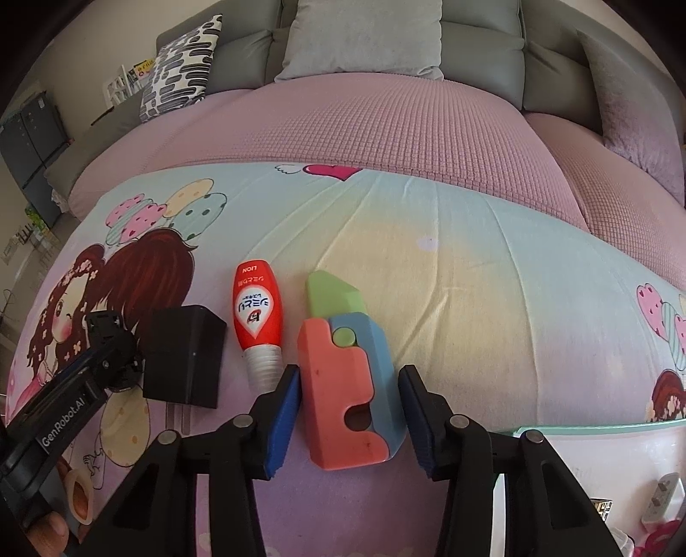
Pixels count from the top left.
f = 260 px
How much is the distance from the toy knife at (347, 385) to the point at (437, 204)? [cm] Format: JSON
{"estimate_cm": 14.9}
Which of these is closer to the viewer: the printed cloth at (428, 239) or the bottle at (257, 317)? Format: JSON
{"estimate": "bottle"}
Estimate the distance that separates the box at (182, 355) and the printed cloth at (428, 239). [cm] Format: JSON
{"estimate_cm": 15.7}
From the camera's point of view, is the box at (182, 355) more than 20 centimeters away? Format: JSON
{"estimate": false}
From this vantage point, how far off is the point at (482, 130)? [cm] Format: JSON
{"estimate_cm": 27.2}
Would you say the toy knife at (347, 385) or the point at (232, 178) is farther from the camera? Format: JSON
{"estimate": "point at (232, 178)"}
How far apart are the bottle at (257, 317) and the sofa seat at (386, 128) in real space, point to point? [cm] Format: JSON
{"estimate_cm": 27.9}
